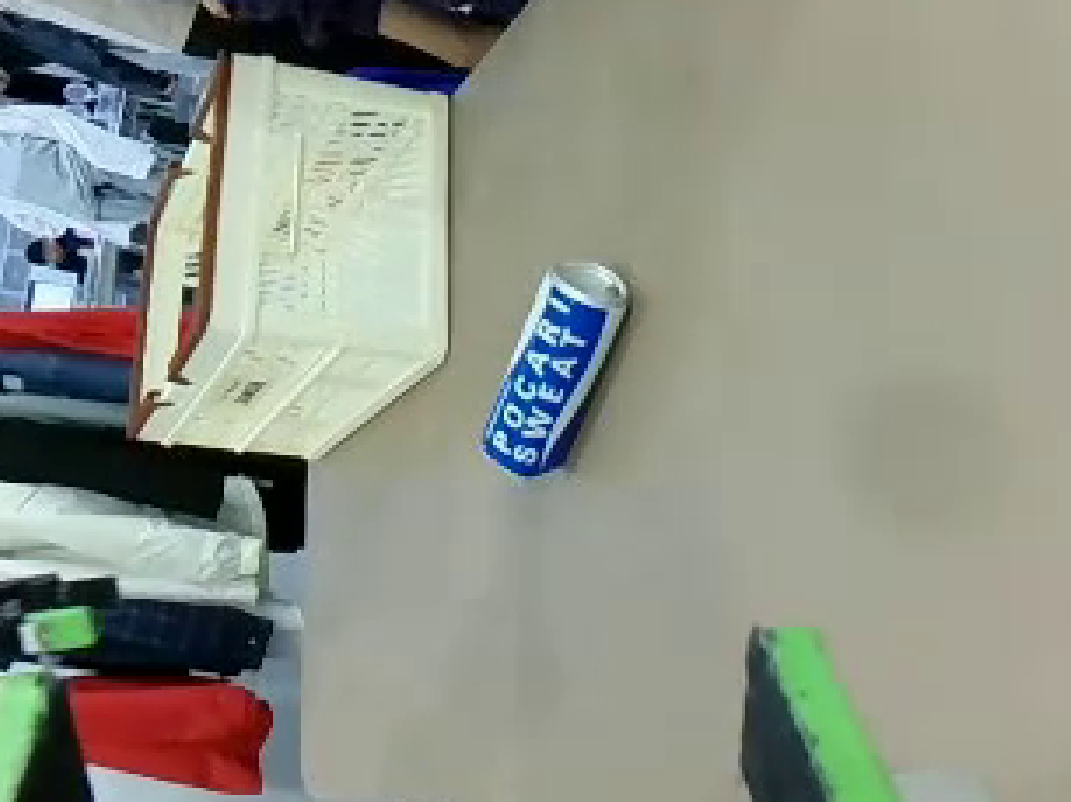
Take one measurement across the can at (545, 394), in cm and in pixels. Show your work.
Physical span ≈ 13.7 cm
Edge pixels: (515, 470), (597, 265)
Span in pixels = √((597 − 515)² + (470 − 265)²) = 221 px
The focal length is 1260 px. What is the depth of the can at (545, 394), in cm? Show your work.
Depth = focal length × physical span / span in pixels = 1260 × 13.7 / 221 = 78.1 cm
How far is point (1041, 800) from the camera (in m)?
0.39
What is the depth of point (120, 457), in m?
2.25
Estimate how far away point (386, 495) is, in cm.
111.4
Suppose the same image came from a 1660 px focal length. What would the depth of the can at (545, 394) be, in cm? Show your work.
Depth = focal length × physical span / span in pixels = 1660 × 13.7 / 221 = 102.9 cm
